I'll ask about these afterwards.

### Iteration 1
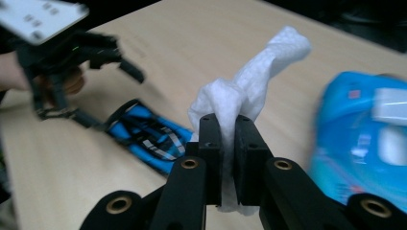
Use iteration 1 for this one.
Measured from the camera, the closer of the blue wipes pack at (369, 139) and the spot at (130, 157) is the blue wipes pack at (369, 139).

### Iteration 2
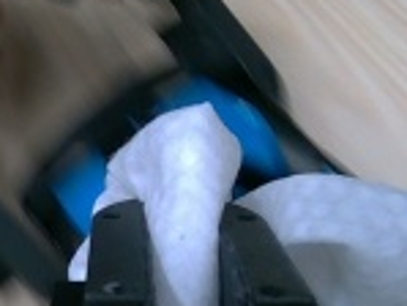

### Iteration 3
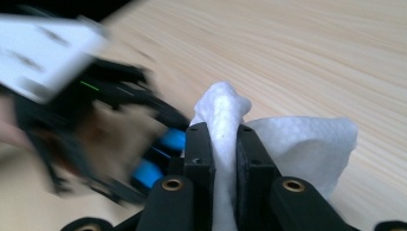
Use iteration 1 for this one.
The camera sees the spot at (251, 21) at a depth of 45 centimetres.

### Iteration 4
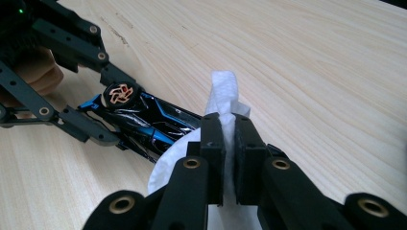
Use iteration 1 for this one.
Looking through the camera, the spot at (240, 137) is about 8 centimetres away.
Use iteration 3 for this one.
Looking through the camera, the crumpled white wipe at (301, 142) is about 10 centimetres away.

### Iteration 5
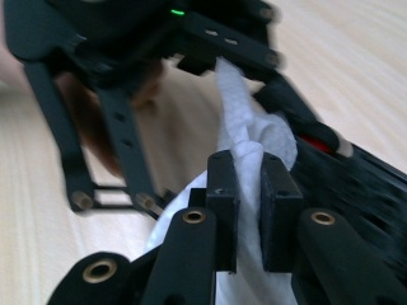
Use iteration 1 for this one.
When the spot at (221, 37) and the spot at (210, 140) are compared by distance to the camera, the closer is the spot at (210, 140).
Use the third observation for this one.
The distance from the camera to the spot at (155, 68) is 34 centimetres.
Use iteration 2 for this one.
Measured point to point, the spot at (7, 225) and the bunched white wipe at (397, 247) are 8 centimetres apart.
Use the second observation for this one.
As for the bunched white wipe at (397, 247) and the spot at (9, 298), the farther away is the spot at (9, 298).
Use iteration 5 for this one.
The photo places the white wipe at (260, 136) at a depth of 10 centimetres.
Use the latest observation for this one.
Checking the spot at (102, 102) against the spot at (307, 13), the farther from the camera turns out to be the spot at (307, 13).
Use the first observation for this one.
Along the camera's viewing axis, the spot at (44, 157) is 29 centimetres out.
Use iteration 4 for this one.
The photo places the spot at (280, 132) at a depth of 19 centimetres.
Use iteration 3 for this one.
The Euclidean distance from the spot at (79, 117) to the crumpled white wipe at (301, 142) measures 16 centimetres.
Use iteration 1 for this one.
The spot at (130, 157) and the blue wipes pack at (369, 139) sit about 27 centimetres from each other.
